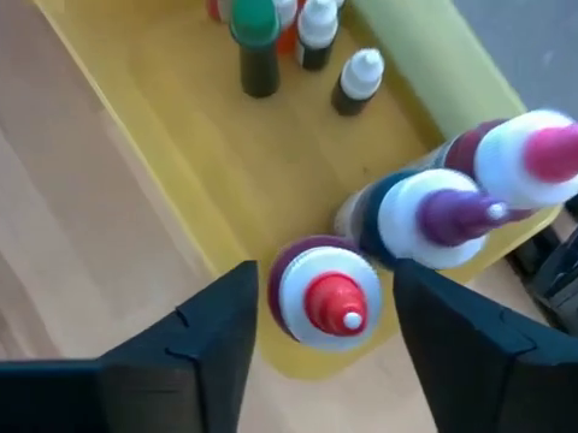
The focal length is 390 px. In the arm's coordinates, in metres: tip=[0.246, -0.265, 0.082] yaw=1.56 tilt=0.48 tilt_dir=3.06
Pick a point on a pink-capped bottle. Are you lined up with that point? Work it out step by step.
Pink-capped bottle: at (531, 155)
Where the gripper would land: (334, 280)
Offset right in the picture ~ 0.052 m
Offset up in the picture ~ 0.034 m
Picture right, in the arm's axes = (cos(yaw), sin(yaw)) = (cos(1.56), sin(1.56)) = (0.011, 1.000)
Picture up, in the arm's axes = (-sin(yaw), cos(yaw)) = (-1.000, 0.011)
Move = offset right * picture right + offset up * picture up = 0.052 * (0.011, 1.000) + 0.034 * (-1.000, 0.011) = (-0.033, 0.052) m
New position = tip + move = (0.246, -0.265) + (-0.033, 0.052) = (0.213, -0.213) m
Distance to move = sqrt((-0.033)**2 + 0.052**2) = 0.062 m
Lined up (within 0.02 m)? 0.062 >= 0.02, so no
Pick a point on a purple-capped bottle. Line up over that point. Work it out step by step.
Purple-capped bottle: at (422, 217)
Where the gripper would land: (334, 280)
Offset right in the picture ~ 0.022 m
Offset up in the picture ~ 0.016 m
Picture right, in the arm's axes = (cos(yaw), sin(yaw)) = (cos(1.56), sin(1.56)) = (0.011, 1.000)
Picture up, in the arm's axes = (-sin(yaw), cos(yaw)) = (-1.000, 0.011)
Move = offset right * picture right + offset up * picture up = 0.022 * (0.011, 1.000) + 0.016 * (-1.000, 0.011) = (-0.016, 0.022) m
New position = tip + move = (0.246, -0.265) + (-0.016, 0.022) = (0.230, -0.243) m
Distance to move = sqrt((-0.016)**2 + 0.022**2) = 0.027 m
Lined up already (within 0.02 m)? 0.027 >= 0.02, so no
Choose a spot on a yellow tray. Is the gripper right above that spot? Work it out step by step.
Yellow tray: at (258, 162)
Where the gripper would land: (334, 280)
Offset right in the picture ~ -0.027 m
Offset up in the picture ~ 0.056 m
Picture right, in the arm's axes = (cos(yaw), sin(yaw)) = (cos(1.56), sin(1.56)) = (0.011, 1.000)
Picture up, in the arm's axes = (-sin(yaw), cos(yaw)) = (-1.000, 0.011)
Move = offset right * picture right + offset up * picture up = -0.027 * (0.011, 1.000) + 0.056 * (-1.000, 0.011) = (-0.056, -0.026) m
New position = tip + move = (0.246, -0.265) + (-0.056, -0.026) = (0.190, -0.291) m
Distance to move = sqrt((-0.056)**2 + (-0.026)**2) = 0.062 m
Lined up (within 0.02 m)? 0.062 >= 0.02, so no
